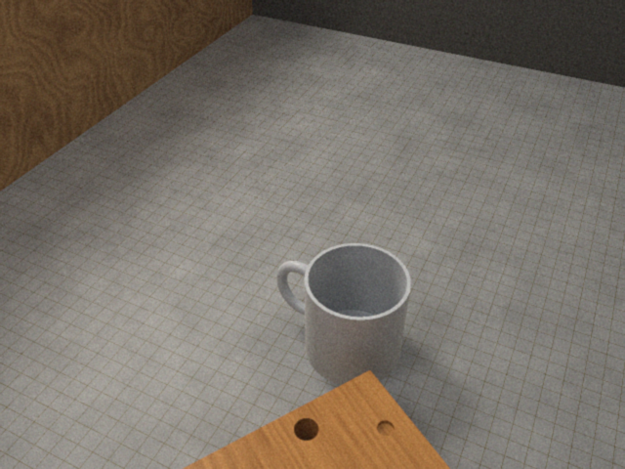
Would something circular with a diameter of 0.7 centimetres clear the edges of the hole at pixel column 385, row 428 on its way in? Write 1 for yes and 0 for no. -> 1
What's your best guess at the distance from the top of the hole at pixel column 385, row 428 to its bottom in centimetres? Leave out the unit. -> 0.4
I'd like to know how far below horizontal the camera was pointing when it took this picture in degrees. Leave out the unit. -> 42
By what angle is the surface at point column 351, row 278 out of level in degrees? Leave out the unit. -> 90
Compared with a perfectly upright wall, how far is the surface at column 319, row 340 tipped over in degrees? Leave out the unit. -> 0
